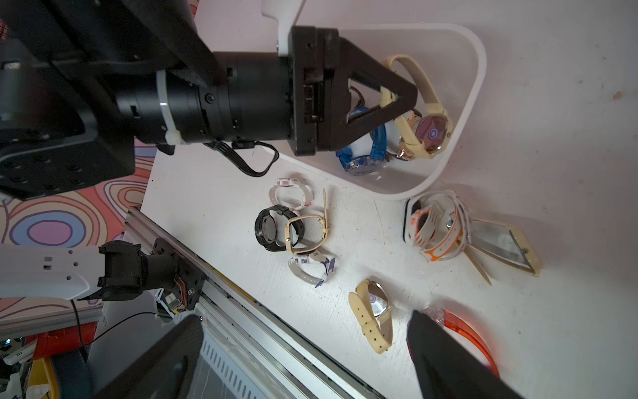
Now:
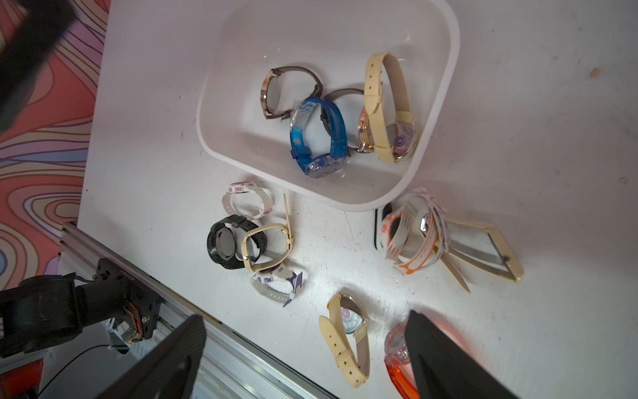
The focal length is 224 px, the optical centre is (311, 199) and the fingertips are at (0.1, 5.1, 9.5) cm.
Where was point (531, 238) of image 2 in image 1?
[553, 240]
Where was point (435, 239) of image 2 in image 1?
[458, 233]
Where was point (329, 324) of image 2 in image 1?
[357, 299]
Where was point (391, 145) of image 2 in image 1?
[422, 141]
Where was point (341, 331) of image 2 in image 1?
[368, 306]
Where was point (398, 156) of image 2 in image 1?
[431, 152]
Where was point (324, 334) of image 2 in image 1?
[352, 309]
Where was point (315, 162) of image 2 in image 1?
[356, 160]
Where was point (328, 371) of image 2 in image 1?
[351, 351]
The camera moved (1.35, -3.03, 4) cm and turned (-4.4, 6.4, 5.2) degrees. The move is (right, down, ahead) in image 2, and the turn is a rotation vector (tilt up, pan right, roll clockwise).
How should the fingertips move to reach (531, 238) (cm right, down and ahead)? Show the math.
Match in image 1: (553, 240)
Lens distortion: small
Without the rotation = (553, 240) rotated by (4.4, -6.4, -5.2) degrees = (505, 201)
Parallax in y = 201 − 238 = -37 px
Pixels from centre = 201 − 199 = 2 px
Depth = (focal length × move down − pixels from centre × move ahead) / parallax = (224 × (-3.03) − 2 × 4) / (-37) = (-678.72 − 8) / (-37) = -686.72 / (-37) = 18.6 cm
Right of the camera ≈ 18.4 cm
Down from the camera ≈ 3.1 cm
Offset = (right, down, depth) − fingertips = (18.4, 3.1, 18.6) − (0.1, 5.1, 9.5) = (18.3, -2.0, 9.1) cm
Between the fingers? no
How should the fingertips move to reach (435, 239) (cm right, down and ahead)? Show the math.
Match in image 1: (458, 233)
Lens distortion: small
Without the rotation = (458, 233) rotated by (4.4, -6.4, -5.2) degrees = (425, 203)
Parallax in y = 203 − 239 = -36 px
Pixels from centre = 203 − 199 = 4 px
Depth = (focal length × move down − pixels from centre × move ahead) / parallax = (224 × (-3.03) − 4 × 4) / (-36) = (-678.72 − 16) / (-36) = -694.72 / (-36) = 19.3 cm
Right of the camera = (x − centre x) × depth / focal length = (435 − 311) × 19.3 / 224 = 10.7 cm
Down from the camera = (y − centre y) × depth / focal length = (239 − 199) × 19.3 / 224 = 3.4 cm
Offset = (right, down, depth) − fingertips = (10.7, 3.4, 19.3) − (0.1, 5.1, 9.5) = (10.6, -1.7, 9.8) cm
Between the fingers? no
